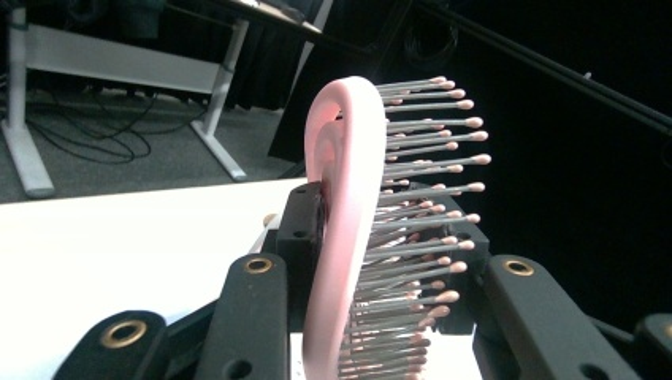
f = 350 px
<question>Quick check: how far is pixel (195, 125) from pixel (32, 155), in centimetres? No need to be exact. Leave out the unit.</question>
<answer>72</answer>
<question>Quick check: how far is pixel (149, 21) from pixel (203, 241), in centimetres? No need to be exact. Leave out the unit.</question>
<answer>61</answer>
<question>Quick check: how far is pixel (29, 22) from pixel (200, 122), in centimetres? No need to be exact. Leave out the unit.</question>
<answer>77</answer>
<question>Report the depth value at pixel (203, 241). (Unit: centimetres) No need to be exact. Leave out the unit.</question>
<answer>32</answer>
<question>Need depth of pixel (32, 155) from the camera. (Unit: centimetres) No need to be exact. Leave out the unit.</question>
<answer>114</answer>
